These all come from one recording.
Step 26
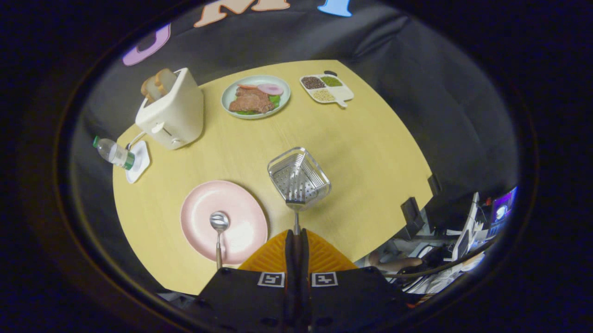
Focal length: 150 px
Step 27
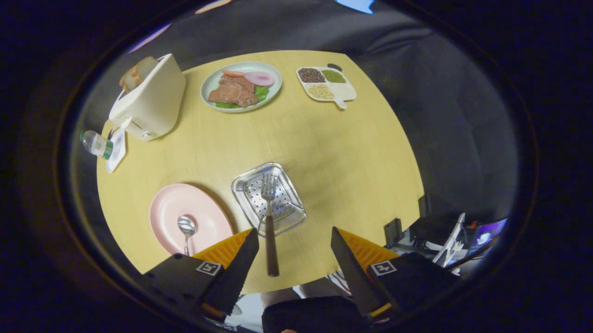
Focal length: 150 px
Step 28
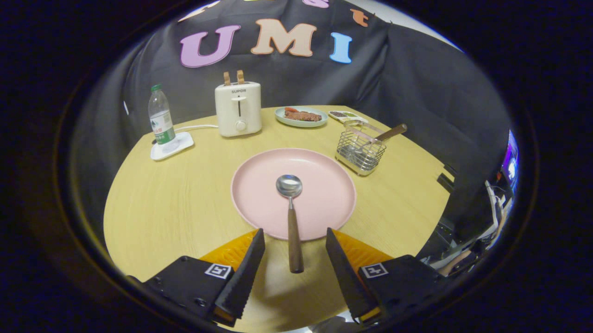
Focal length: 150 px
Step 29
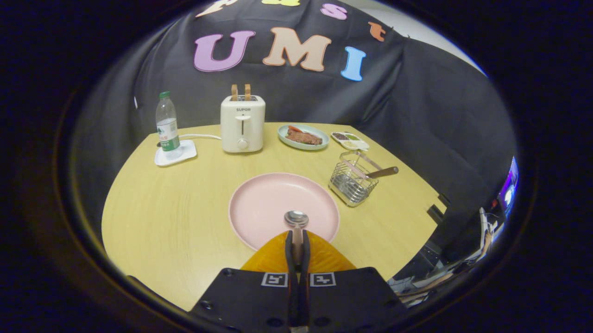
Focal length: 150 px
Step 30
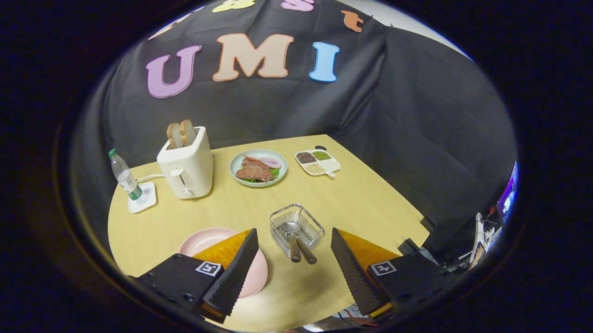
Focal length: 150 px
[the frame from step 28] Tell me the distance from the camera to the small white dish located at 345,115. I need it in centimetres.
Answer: It's roughly 61.5 centimetres from the lens.
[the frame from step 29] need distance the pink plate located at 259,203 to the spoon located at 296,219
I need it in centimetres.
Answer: roughly 8.0 centimetres
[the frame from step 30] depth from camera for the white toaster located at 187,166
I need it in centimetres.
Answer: Around 29.6 centimetres.
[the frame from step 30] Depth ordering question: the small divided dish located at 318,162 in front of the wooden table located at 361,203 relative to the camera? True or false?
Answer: false
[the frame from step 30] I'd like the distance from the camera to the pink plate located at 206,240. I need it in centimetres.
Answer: 26.6 centimetres from the camera.
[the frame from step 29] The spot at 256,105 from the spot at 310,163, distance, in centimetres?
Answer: The distance is about 24.4 centimetres.
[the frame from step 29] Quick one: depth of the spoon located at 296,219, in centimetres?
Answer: The depth is 25.9 centimetres.
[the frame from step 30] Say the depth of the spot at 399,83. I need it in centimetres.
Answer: 62.2 centimetres or so.
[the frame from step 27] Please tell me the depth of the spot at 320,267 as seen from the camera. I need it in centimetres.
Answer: I'd say 27.9 centimetres.
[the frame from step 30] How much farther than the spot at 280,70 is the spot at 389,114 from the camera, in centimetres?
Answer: Roughly 23.6 centimetres.
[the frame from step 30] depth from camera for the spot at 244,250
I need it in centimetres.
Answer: Estimated at 9.6 centimetres.
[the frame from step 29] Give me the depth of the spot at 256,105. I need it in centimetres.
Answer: I'd say 34.1 centimetres.
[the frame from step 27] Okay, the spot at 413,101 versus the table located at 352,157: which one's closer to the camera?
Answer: It looks like the table located at 352,157 is nearer.
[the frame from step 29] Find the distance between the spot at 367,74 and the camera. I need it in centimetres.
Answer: Somewhere near 71.1 centimetres.
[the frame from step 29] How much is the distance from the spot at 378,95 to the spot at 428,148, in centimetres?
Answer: My estimate is 55.8 centimetres.
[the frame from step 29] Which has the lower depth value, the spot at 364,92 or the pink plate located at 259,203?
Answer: That's the pink plate located at 259,203.
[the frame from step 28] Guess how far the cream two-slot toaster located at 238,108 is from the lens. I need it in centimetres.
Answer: Roughly 32.9 centimetres from the viewpoint.
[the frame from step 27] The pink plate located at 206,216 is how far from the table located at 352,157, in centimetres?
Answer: Somewhere around 34.7 centimetres.
